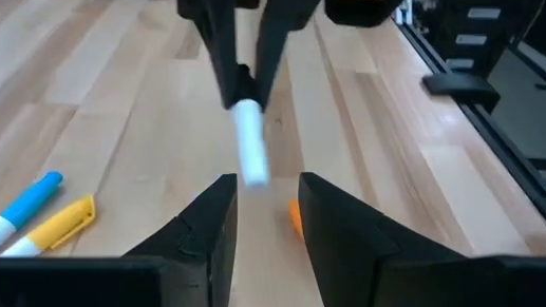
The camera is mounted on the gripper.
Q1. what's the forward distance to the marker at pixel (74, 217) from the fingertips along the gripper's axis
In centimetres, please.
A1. 6.4

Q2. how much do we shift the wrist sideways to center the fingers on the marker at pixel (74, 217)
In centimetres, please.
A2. left 10.2

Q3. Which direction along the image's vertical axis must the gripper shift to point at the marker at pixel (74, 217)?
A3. down

